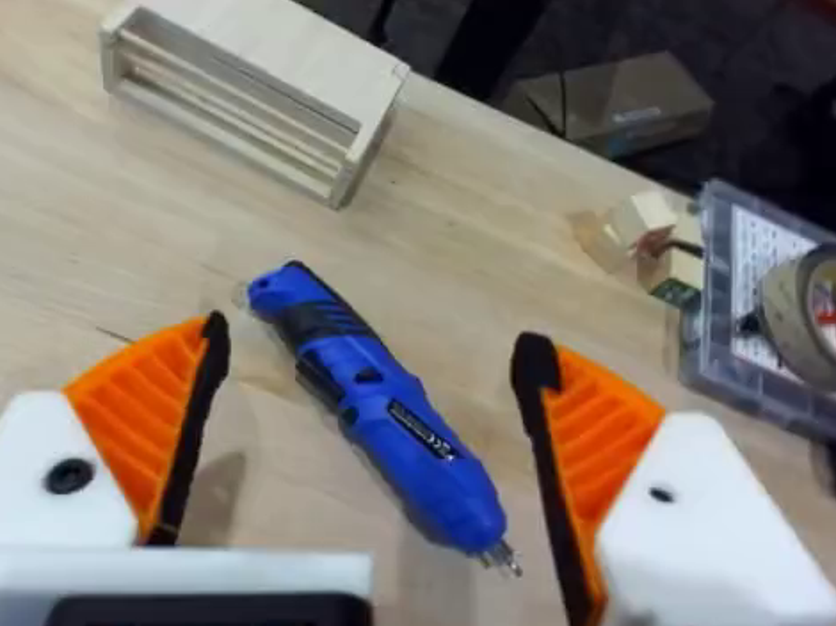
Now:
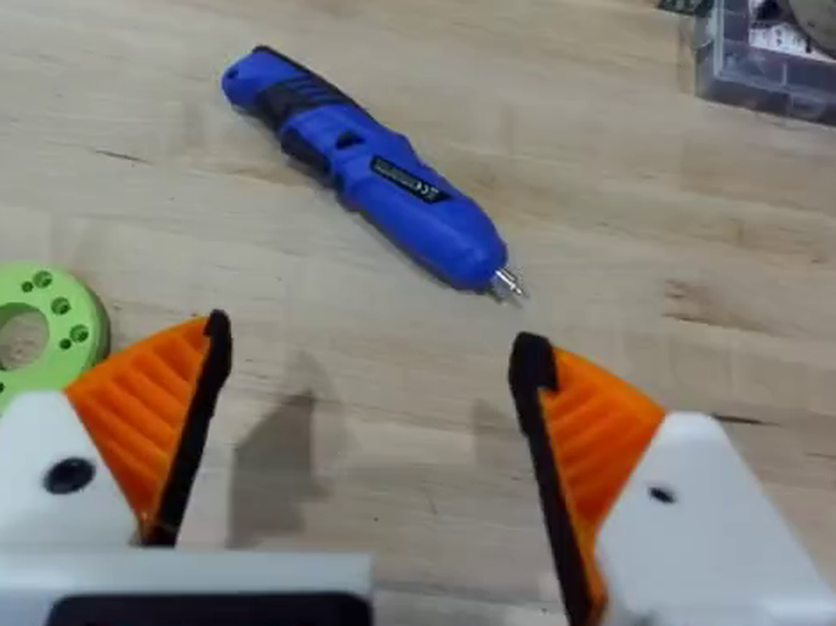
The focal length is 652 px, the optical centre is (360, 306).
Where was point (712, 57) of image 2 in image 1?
[698, 354]
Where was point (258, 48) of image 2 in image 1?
[292, 263]
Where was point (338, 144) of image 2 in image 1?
[357, 379]
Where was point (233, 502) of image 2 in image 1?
out of view
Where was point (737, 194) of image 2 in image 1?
hidden
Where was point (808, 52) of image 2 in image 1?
[779, 368]
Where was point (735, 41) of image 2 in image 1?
[719, 345]
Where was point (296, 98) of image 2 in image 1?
[322, 322]
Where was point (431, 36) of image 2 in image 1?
[449, 277]
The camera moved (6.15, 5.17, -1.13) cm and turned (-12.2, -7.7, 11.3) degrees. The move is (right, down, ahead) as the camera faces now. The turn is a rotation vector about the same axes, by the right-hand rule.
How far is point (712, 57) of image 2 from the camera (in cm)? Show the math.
Match in image 1: (698, 354)
Lens distortion: small
Corrected for the turn = (698, 354) rotated by (12.2, 7.7, -11.3) degrees = (815, 129)
Shift in x = 815 − 712 = 103 px
Pixels from centre = 815 − 360 = 455 px
Depth = (focal length × move right − pixels from centre × move ahead) / shift = (652 × 6.15 − 455 × (-1.13)) / 103 = (4009.8 − (-514.15)) / 103 = 4523.95 / 103 = 43.9 cm
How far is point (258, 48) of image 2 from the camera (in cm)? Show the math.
Match in image 1: (292, 263)
Lens distortion: small
Corrected for the turn = (292, 263) rotated by (12.2, 7.7, -11.3) degrees = (357, 127)
Shift in x = 357 − 258 = 99 px
Pixels from centre = 357 − 360 = -3 px
Depth = (focal length × move right − pixels from centre × move ahead) / shift = (652 × 6.15 − (-3) × (-1.13)) / 99 = (4009.8 − 3.39) / 99 = 4006.41 / 99 = 40.5 cm
